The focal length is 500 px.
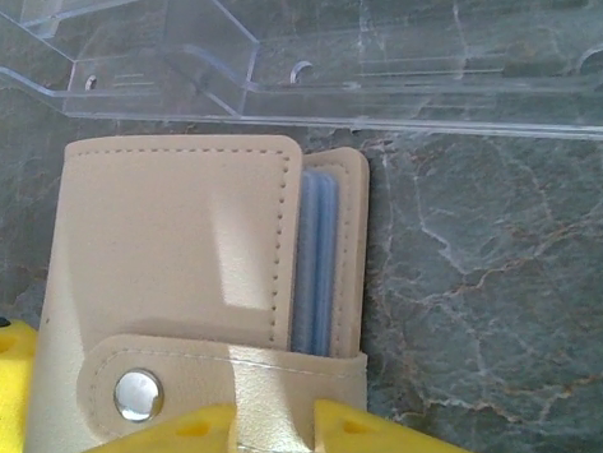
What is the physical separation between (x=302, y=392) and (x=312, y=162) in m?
0.050

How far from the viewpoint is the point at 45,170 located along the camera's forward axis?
195 millimetres

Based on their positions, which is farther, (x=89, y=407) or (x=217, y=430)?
(x=89, y=407)

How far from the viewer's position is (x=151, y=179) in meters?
0.106

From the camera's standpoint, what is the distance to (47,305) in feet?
0.365

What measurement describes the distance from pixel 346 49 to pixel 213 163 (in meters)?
0.042

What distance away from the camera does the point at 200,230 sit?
0.100 meters

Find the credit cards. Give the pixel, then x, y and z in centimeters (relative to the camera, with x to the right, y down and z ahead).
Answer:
(318, 255), at (0.3, 0.6, 10.2)

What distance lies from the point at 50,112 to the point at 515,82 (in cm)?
18.0

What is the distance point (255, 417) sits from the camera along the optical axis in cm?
9.0

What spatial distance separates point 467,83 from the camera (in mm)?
98

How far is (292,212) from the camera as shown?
95mm

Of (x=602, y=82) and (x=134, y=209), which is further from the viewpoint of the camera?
(x=134, y=209)

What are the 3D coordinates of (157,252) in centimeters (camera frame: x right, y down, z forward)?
(-3.0, 0.5, 10.2)

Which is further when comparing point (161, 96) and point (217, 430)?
point (161, 96)

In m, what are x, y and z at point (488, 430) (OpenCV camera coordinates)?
(0.032, 0.035, 0.086)

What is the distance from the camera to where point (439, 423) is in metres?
0.091

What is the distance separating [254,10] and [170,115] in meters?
0.040
